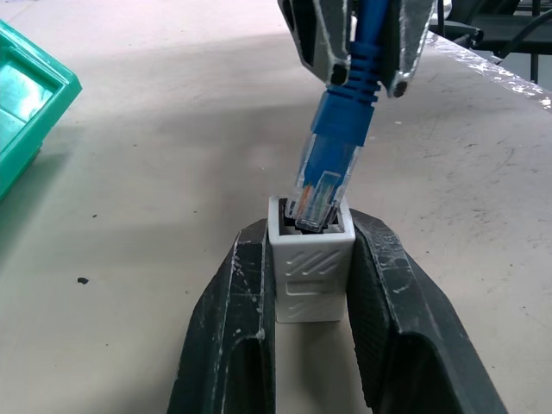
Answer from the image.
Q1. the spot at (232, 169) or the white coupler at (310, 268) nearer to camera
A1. white coupler at (310, 268)

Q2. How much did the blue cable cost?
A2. The photo can't tell us what the cable cost.

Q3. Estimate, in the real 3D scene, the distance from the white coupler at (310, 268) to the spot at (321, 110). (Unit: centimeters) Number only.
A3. 3.7

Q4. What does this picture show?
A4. A gripper holds a blue network cable with a clear plug at the opening of a small white connector block, which is held between two dark gripper fingers above a pale work surface.

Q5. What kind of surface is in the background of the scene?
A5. It is a pale, flat tabletop with some scuffs and small specks on it.

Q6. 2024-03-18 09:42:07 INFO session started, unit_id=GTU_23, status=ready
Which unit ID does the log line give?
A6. The log line gives the unit ID GTU_23.

